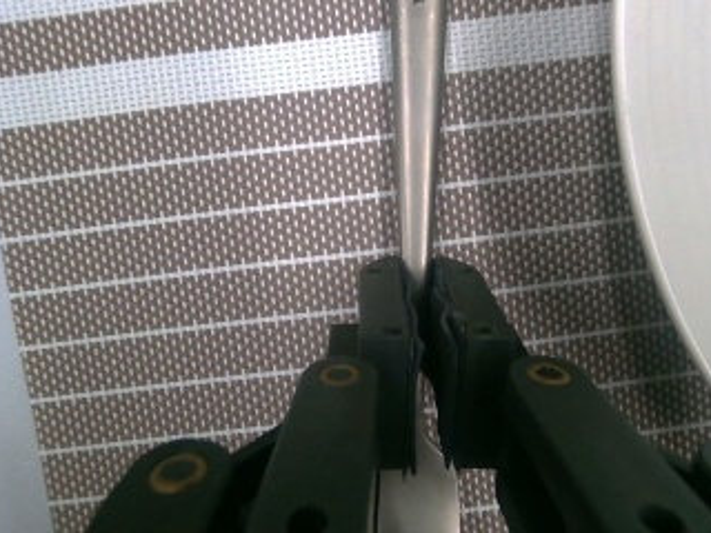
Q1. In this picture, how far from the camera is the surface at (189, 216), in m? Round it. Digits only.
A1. 0.11

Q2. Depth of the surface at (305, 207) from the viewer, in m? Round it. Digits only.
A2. 0.11

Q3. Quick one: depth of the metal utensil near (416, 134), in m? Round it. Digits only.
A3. 0.09

